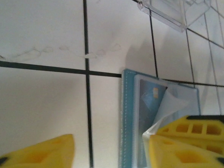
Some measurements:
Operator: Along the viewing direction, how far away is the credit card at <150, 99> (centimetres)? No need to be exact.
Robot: 16
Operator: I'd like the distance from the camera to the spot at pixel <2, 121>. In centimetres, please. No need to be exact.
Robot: 9
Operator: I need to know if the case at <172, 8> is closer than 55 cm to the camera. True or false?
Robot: true
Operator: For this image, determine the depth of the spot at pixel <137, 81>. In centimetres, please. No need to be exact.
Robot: 16
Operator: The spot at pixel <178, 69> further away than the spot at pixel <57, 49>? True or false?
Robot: true
